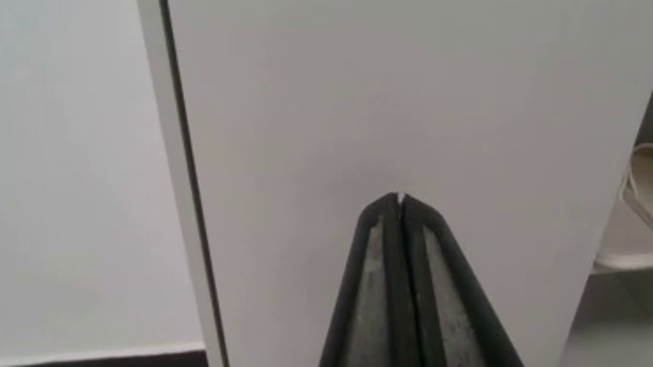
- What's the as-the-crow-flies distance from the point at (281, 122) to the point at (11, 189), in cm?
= 42.6
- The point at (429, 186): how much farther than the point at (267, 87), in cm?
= 4.1
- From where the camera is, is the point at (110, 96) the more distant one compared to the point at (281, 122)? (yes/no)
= Yes.
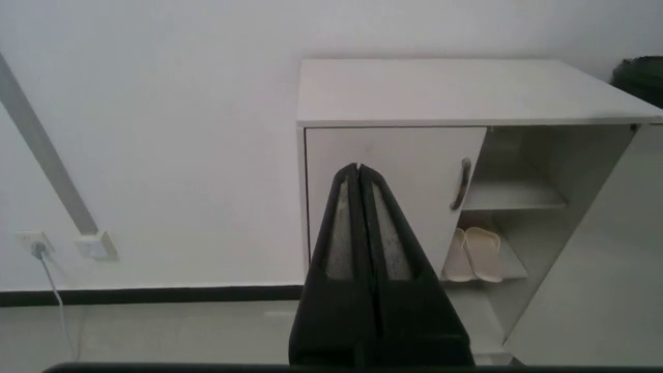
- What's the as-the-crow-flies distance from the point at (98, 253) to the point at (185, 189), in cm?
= 32.7
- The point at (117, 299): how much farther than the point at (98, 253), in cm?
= 13.5
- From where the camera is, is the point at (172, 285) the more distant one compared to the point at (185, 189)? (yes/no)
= Yes.
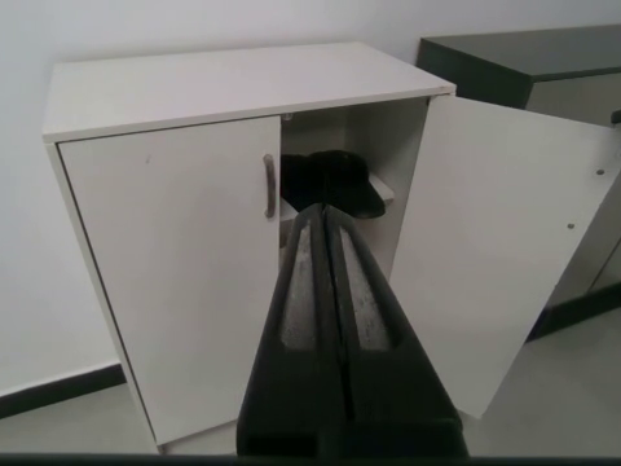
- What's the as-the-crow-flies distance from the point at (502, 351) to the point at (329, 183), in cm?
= 40.1
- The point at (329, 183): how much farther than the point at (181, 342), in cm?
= 9.6
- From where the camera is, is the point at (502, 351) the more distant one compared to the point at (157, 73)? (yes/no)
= Yes.
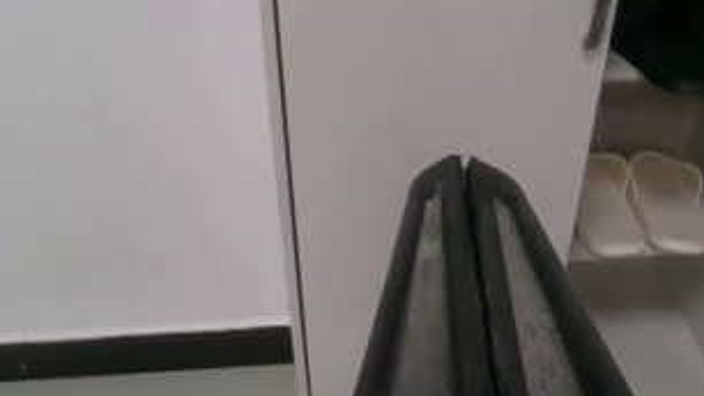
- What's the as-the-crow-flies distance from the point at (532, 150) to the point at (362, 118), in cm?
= 13.8
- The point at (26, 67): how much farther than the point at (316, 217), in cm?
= 21.4
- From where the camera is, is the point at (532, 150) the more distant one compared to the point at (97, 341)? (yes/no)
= No.
